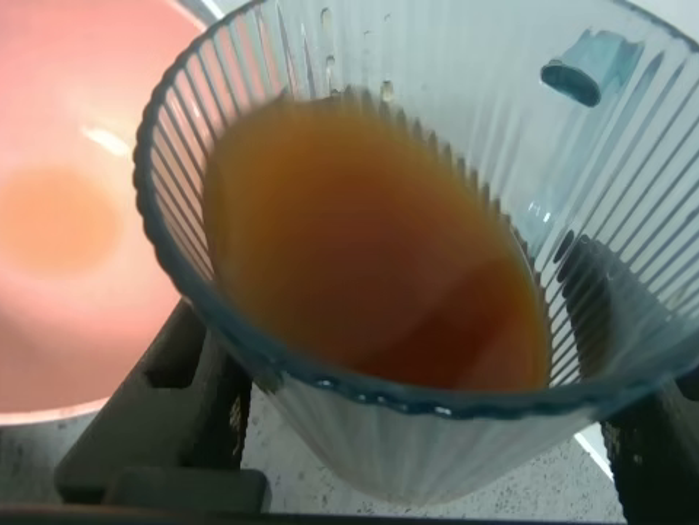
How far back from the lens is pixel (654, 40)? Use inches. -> 4 inches or so.
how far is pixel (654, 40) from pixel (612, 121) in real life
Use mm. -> approx 18 millimeters
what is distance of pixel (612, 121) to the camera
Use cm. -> Its depth is about 11 centimeters.
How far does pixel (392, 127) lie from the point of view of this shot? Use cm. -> Depth: 13 centimeters.
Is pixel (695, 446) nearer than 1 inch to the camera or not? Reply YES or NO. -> NO.
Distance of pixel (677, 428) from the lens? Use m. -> I'd say 0.07 meters.
